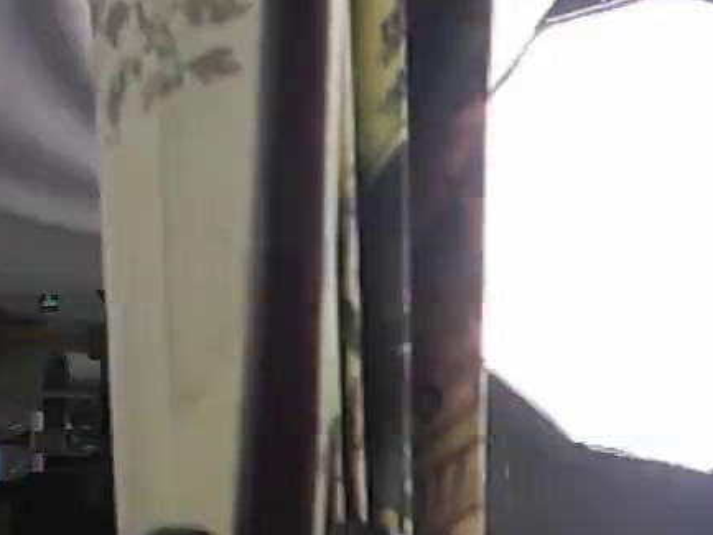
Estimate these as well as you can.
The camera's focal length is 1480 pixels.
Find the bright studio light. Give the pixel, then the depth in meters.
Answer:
(710, 227), 2.7 m
